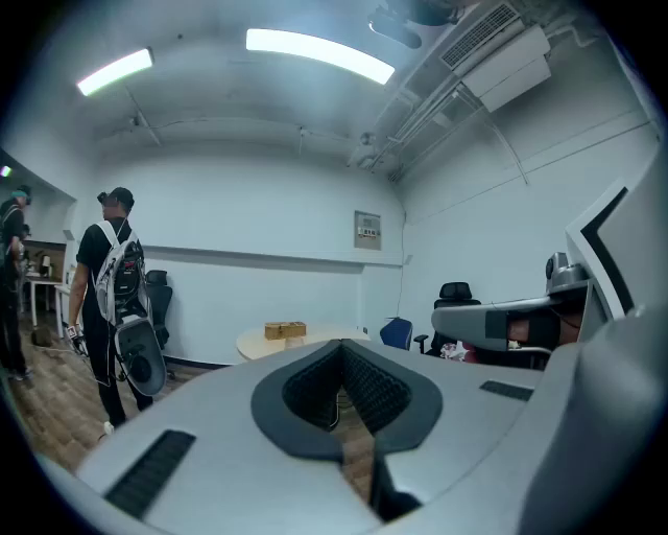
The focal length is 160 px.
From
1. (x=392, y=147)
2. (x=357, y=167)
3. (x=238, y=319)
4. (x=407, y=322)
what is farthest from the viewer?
(x=357, y=167)

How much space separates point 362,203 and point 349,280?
1.215 metres

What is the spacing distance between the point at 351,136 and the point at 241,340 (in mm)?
2695

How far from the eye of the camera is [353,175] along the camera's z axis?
7.763 feet

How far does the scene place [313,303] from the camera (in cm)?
203.1

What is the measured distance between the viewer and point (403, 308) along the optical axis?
7.661 feet

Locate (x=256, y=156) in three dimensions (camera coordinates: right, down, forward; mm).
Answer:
(-1153, -1575, 1854)

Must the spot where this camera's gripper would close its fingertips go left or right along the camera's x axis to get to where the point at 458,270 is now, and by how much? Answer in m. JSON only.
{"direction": "right", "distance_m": 1.458}

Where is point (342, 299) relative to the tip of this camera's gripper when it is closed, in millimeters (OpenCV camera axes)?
(80, 419, 2069)

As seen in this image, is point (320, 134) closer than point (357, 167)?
Yes

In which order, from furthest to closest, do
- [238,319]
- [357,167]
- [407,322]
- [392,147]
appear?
1. [357,167]
2. [392,147]
3. [238,319]
4. [407,322]

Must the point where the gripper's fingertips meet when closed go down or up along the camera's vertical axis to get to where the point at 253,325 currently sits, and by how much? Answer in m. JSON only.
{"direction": "down", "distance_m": 0.678}

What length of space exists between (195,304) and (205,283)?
28.7cm

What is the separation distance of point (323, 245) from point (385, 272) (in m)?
1.051

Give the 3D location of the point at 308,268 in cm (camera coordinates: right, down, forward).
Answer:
(-37.5, 3.0, 207.4)

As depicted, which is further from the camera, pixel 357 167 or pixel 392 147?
pixel 357 167

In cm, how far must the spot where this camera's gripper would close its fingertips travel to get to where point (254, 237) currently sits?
196.3

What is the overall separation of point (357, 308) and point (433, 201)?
1.931 meters

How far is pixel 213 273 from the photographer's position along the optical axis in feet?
5.395

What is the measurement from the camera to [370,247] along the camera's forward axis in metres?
2.282

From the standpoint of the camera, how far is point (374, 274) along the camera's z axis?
2293mm

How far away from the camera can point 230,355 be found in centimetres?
156.7

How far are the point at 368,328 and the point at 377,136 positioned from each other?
2772 millimetres

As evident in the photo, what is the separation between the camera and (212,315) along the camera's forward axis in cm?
157.1

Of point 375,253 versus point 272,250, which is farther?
point 375,253

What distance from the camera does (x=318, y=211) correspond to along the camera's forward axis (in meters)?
2.079

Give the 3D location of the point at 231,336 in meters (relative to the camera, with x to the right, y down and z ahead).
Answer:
(-1.281, 0.867, 1.614)
